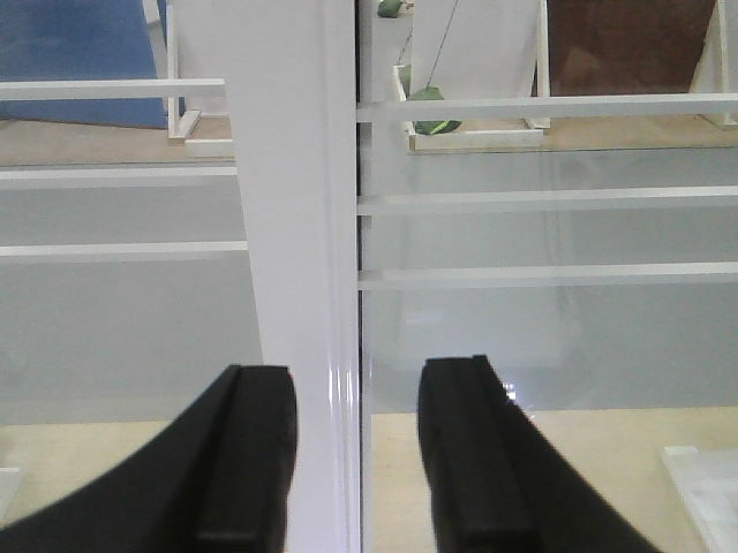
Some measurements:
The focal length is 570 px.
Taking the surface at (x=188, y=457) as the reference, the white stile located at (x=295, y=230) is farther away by 12 in.
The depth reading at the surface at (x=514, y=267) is 16 in.
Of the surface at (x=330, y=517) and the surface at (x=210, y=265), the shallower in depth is the surface at (x=210, y=265).
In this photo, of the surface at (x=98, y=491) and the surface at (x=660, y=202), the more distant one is the surface at (x=660, y=202).
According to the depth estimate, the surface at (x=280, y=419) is 4 in from the camera.
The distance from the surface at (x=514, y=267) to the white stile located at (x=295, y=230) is 6 in.
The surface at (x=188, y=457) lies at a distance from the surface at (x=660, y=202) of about 15 in.
